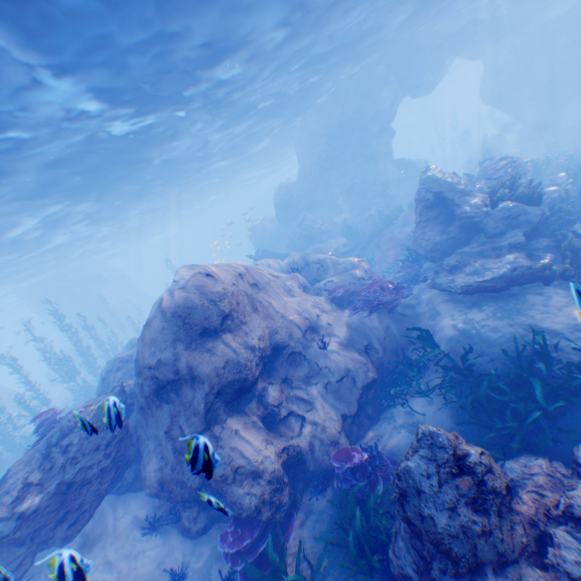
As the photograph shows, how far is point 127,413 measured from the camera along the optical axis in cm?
904

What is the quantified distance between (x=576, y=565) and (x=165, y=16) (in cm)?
1488

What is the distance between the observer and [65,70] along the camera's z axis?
30.1 feet

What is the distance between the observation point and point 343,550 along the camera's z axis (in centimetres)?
541

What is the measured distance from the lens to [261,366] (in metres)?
8.12

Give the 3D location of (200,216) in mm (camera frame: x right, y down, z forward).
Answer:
(-17549, -14374, 56438)

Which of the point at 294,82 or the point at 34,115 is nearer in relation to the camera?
the point at 34,115

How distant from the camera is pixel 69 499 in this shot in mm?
6598

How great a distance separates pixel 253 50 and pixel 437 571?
1757 centimetres

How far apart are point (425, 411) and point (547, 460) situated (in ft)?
9.21

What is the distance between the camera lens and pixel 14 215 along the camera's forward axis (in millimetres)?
16922

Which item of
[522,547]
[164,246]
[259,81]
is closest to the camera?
[522,547]

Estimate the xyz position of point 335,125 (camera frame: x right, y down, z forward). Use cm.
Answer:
(397, -1455, 2566)

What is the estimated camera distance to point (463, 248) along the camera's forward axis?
1050 cm

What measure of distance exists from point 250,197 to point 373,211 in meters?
49.6

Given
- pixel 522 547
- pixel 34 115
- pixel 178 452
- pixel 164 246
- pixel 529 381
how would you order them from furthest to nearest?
pixel 164 246 > pixel 34 115 > pixel 178 452 > pixel 529 381 > pixel 522 547

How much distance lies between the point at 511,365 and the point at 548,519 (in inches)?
151

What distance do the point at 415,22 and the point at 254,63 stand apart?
512 inches

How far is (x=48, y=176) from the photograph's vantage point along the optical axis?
14680 mm

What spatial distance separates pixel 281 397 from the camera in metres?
7.91

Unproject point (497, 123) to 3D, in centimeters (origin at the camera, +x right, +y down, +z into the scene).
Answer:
(3344, -2697, 4703)

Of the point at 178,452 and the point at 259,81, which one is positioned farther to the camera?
the point at 259,81

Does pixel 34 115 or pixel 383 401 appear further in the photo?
pixel 34 115
